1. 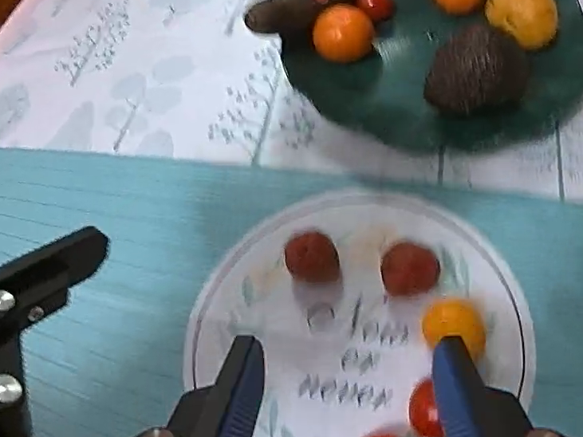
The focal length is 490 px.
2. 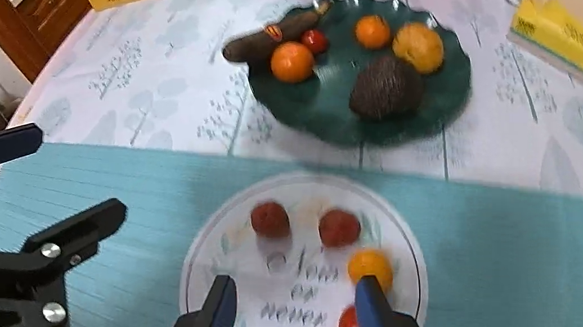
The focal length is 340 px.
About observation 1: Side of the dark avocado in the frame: right.
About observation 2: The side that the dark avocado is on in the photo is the right.
